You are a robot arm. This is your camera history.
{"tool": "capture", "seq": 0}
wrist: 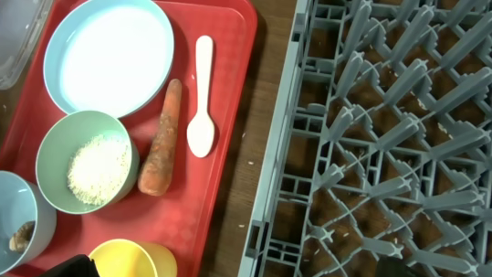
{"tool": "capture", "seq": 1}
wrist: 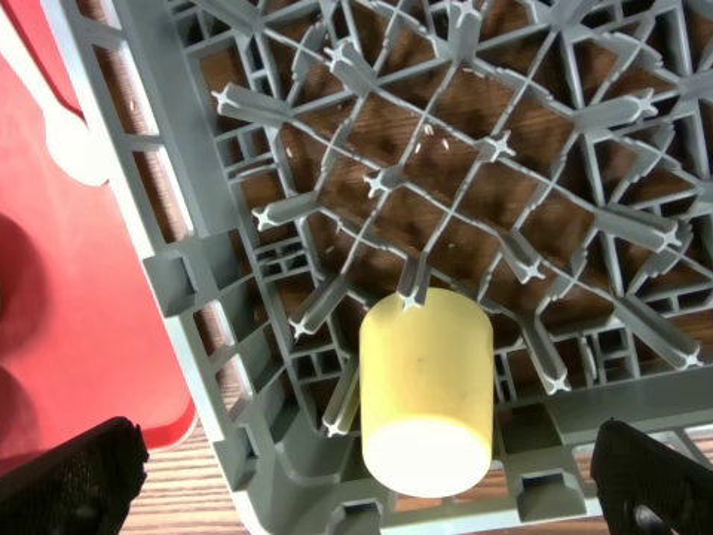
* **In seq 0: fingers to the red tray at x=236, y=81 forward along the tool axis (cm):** 29.8
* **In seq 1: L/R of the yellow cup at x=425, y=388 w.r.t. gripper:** right
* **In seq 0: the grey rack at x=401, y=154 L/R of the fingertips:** right
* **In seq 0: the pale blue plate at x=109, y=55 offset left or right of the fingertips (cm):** left by 17.2
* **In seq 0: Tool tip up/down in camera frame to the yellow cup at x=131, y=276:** down
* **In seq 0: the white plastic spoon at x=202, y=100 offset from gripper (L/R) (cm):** left by 4.1
